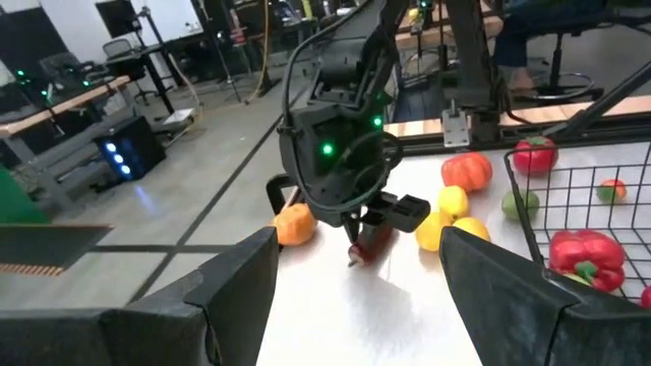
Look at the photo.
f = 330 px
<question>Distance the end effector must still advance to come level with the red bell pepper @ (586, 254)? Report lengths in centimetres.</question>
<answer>About 22 centimetres, forward only.</answer>
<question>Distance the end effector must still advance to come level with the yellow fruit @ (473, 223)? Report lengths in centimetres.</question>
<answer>About 31 centimetres, forward only.</answer>
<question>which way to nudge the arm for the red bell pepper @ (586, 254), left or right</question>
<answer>It's right for the red bell pepper @ (586, 254).</answer>
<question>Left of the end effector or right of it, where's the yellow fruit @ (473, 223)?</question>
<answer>Right, no doubt.</answer>
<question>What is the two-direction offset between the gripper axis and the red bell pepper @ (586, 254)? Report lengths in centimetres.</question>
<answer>It's 27 centimetres to the right and 14 centimetres down in the gripper's frame.</answer>
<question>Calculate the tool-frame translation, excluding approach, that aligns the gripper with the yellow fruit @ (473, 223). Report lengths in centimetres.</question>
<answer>To center the yellow fruit @ (473, 223) on the tool axis, the gripper moves 19 centimetres to the right and 15 centimetres down.</answer>
